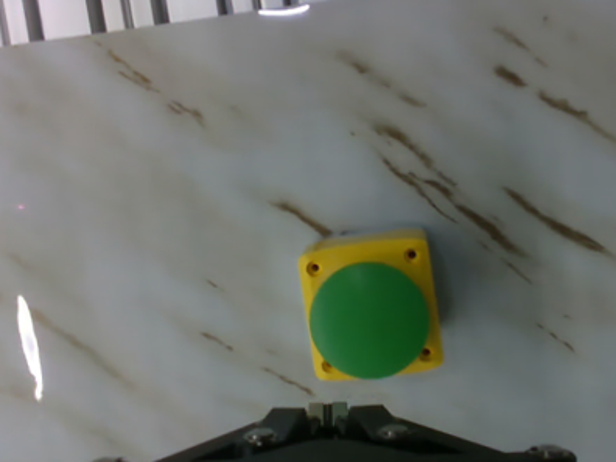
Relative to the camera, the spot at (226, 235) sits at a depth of 44.2 cm.
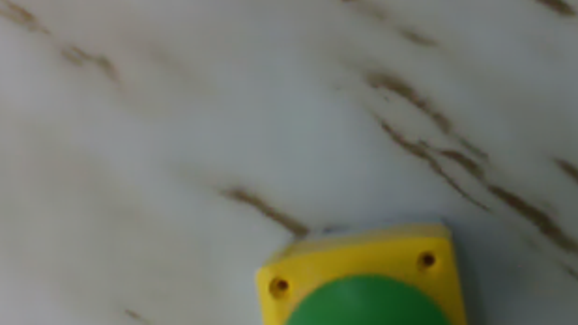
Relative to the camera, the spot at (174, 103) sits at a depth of 36.3 cm.
